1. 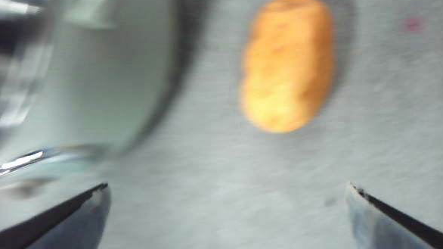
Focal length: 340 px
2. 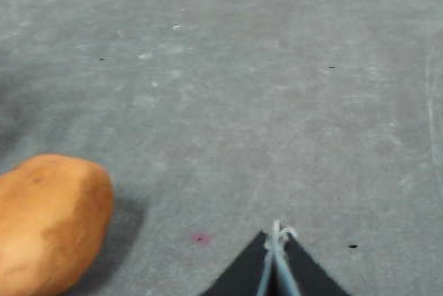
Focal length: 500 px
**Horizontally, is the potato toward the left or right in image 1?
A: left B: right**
B

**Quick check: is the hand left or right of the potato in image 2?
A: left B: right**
B

